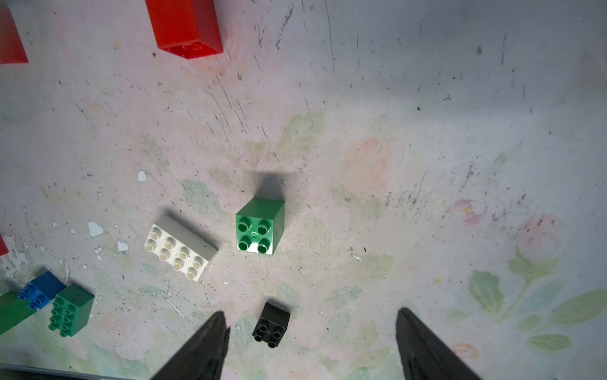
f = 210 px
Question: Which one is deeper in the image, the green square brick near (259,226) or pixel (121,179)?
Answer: Pixel (121,179).

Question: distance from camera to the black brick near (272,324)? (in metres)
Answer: 0.230 metres.

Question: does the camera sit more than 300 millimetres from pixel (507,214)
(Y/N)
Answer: N.

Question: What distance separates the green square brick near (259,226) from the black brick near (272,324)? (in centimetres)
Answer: 12.3 centimetres.

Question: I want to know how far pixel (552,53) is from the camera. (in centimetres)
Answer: 14.4 centimetres.

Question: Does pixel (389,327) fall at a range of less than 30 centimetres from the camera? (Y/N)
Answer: Y.

